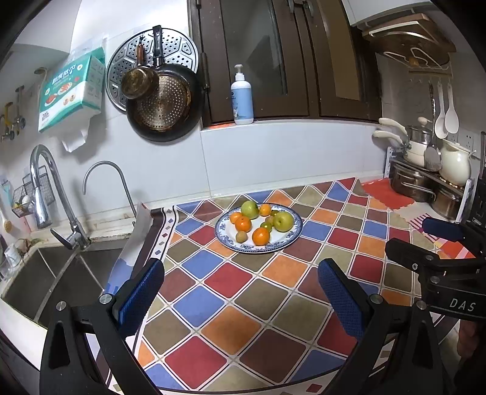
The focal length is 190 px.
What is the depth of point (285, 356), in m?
0.19
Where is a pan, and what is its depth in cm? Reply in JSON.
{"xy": [166, 114], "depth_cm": 41.7}
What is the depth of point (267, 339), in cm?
21.7
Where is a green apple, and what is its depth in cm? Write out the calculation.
Pixel: (282, 220)
Endpoints: (273, 221), (293, 221)
Size in the image = 293 - 273 = 20 px
Actual size: about 4.8 cm
Distance = focal length * actual size / size in the image = 190 * 4.8 / 20 = 45.6 cm
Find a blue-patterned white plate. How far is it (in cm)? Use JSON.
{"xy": [225, 231], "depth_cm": 46.7}
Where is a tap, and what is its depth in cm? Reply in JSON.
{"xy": [102, 162], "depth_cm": 36.2}
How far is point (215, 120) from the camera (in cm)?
54.8
